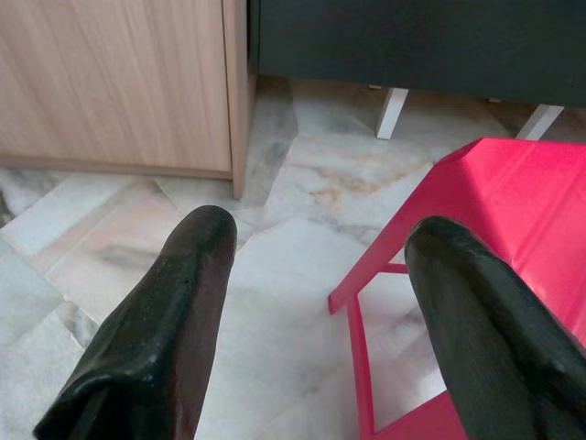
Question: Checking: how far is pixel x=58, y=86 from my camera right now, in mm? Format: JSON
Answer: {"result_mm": 615}

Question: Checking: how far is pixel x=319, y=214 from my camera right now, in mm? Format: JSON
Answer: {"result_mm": 854}

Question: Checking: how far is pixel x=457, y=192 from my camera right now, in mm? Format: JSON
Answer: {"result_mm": 345}

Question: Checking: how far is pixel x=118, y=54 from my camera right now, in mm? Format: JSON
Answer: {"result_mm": 570}

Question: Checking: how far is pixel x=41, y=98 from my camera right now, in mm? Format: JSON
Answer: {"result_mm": 635}

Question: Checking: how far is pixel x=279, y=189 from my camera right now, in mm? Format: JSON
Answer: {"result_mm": 886}

